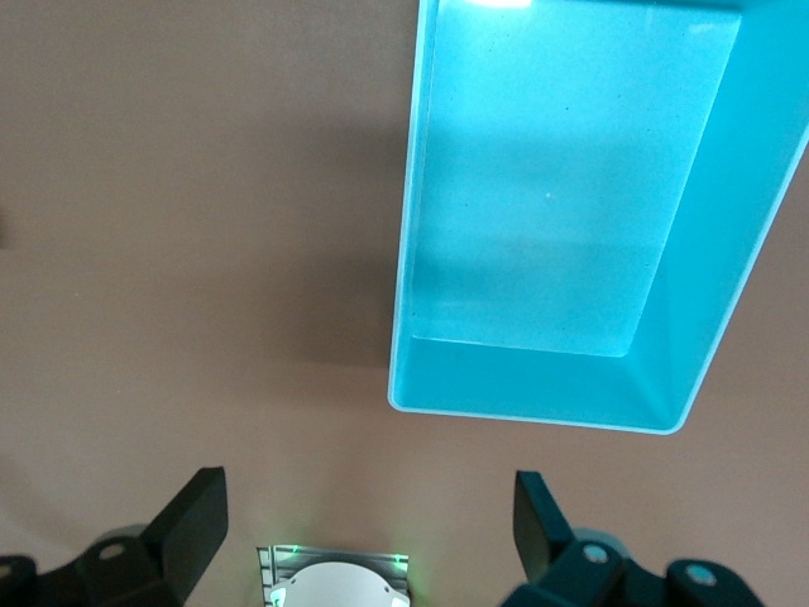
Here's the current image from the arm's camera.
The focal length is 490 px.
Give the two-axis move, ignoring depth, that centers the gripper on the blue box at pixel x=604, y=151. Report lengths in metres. right by 0.173 m, up by 0.157 m
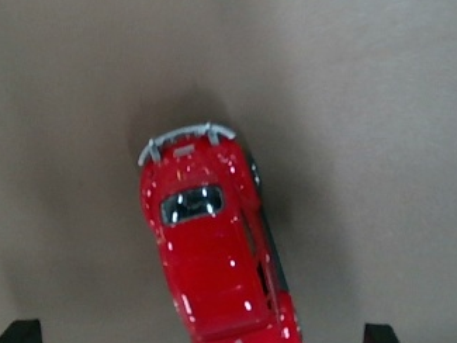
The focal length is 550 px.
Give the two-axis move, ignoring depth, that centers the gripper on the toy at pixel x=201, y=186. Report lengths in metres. left by 0.003 m, up by 0.041 m
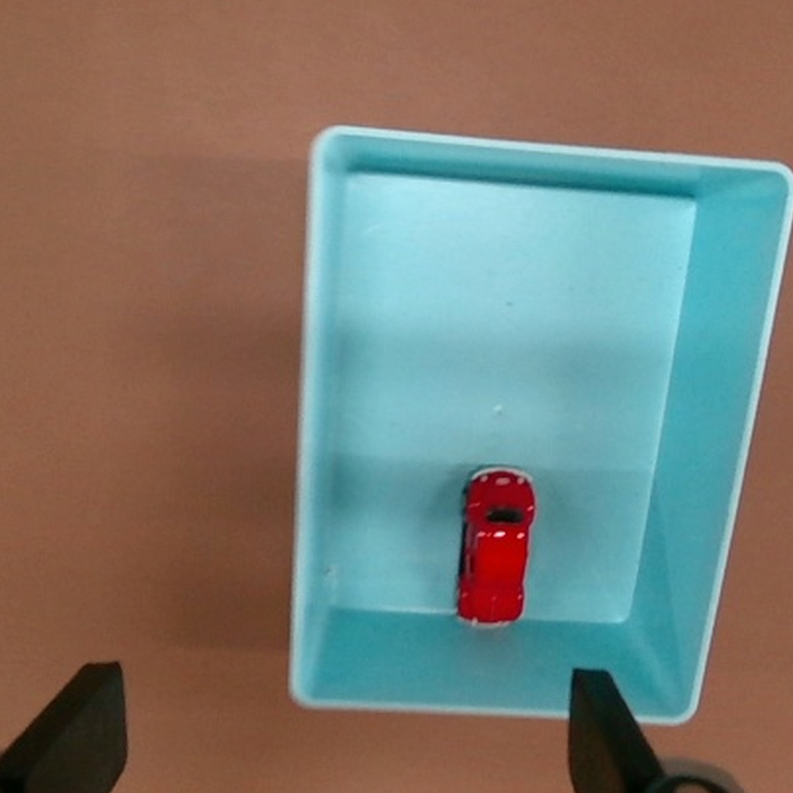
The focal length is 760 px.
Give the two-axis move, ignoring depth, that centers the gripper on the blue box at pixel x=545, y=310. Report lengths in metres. right by 0.104 m, up by 0.087 m
